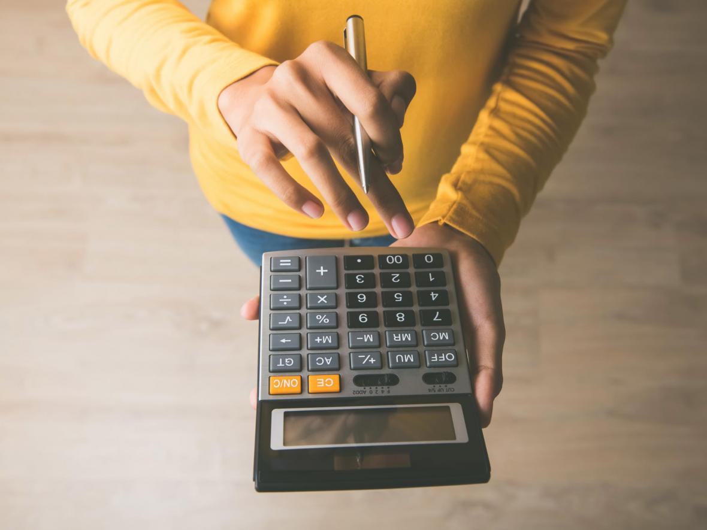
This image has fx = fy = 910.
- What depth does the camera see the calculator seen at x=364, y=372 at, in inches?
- Maybe 26.2 inches.
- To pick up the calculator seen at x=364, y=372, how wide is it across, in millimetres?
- Roughly 155 millimetres.
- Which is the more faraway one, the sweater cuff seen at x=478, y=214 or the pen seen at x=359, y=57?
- The sweater cuff is further.
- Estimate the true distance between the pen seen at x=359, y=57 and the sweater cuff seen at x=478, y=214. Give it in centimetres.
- About 16.9 centimetres apart.
